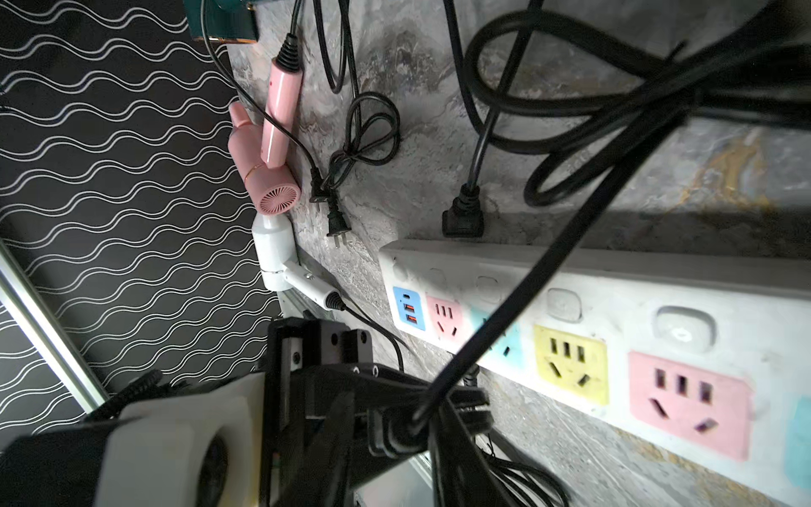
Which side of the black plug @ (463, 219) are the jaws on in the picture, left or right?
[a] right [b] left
b
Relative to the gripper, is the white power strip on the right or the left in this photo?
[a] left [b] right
b
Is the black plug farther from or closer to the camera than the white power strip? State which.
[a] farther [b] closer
a
